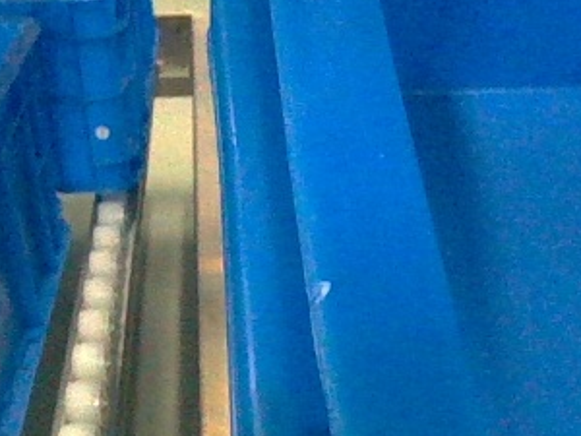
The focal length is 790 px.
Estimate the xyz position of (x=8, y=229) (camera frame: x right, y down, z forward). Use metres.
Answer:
(-0.166, 0.007, 0.455)

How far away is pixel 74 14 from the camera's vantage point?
0.567 metres

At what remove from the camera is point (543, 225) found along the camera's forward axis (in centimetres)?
30.2

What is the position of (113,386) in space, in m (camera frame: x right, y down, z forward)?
(-0.114, 0.108, 0.488)

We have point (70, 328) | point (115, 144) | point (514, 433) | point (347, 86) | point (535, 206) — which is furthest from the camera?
point (115, 144)

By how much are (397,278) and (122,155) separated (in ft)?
1.917

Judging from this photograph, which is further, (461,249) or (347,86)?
(461,249)

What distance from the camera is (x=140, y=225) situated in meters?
0.710

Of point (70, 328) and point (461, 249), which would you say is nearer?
point (461, 249)

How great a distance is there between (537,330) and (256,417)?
0.666ft

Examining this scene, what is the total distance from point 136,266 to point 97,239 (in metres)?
0.037

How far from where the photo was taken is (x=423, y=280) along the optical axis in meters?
0.083

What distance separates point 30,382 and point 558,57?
1.074 feet

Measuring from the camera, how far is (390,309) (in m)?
0.080

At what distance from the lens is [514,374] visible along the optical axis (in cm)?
26.3

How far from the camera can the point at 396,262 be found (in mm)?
85

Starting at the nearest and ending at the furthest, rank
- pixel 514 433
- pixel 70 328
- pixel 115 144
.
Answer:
pixel 514 433 → pixel 70 328 → pixel 115 144

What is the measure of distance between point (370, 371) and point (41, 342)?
0.442 meters

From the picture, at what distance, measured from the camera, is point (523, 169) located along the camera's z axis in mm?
318

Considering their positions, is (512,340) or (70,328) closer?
(512,340)

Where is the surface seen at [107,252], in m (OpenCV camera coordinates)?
(-0.142, 0.027, 0.600)

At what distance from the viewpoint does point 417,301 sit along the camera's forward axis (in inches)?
3.21

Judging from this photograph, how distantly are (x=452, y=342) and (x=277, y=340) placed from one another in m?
0.026
